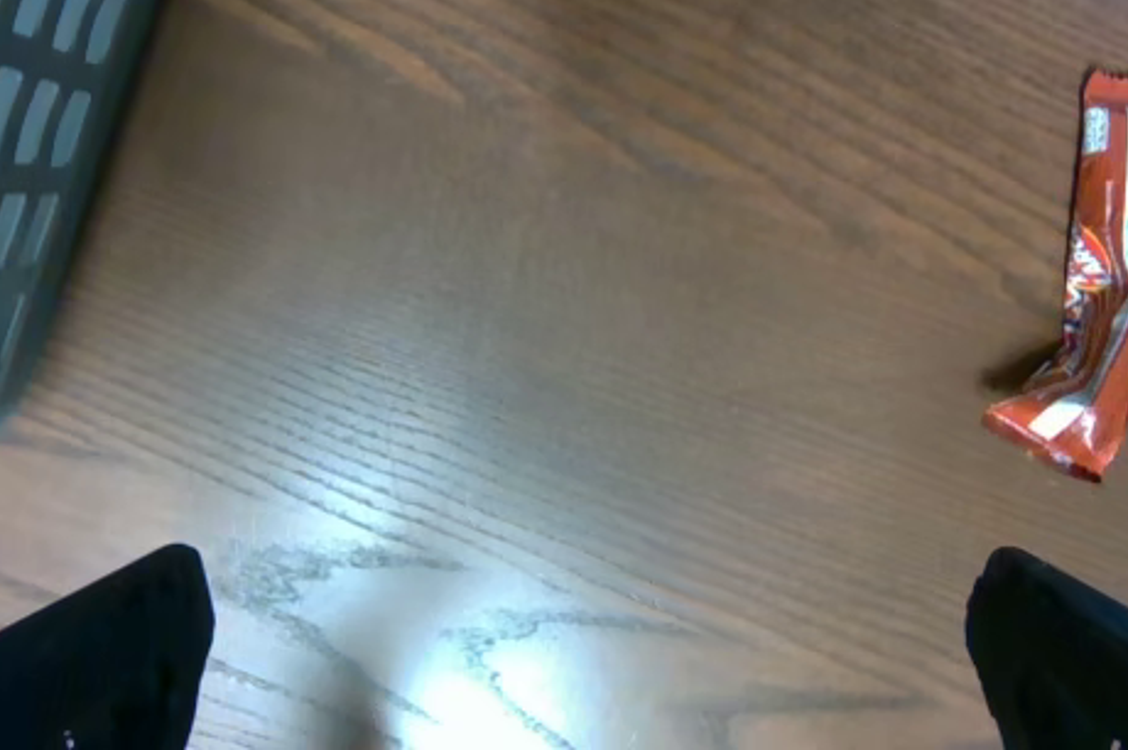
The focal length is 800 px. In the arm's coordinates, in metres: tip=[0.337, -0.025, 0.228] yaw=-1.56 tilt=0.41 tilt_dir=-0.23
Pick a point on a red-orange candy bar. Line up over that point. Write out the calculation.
Red-orange candy bar: pixel (1063, 420)
Where the gripper would land: (525, 357)
Offset right in the picture ≈ 0.215 m
Offset up in the picture ≈ -0.021 m
Picture right, in the arm's axes = (cos(yaw), sin(yaw)) = (cos(-1.56), sin(-1.56)) = (0.011, -1.000)
Picture up, in the arm's axes = (-sin(yaw), cos(yaw)) = (1.000, 0.011)
Move = offset right * picture right + offset up * picture up = 0.215 * (0.011, -1.000) + (-0.021) * (1.000, 0.011) = (-0.019, -0.215) m
Target = tip + move = (0.337, -0.025) + (-0.019, -0.215) = (0.318, -0.240) m
Distance to move = sqrt((-0.019)^2 + (-0.215)^2) = 0.216 m
Lined up before moving (within 0.02 m)? 0.216 >= 0.02, so no
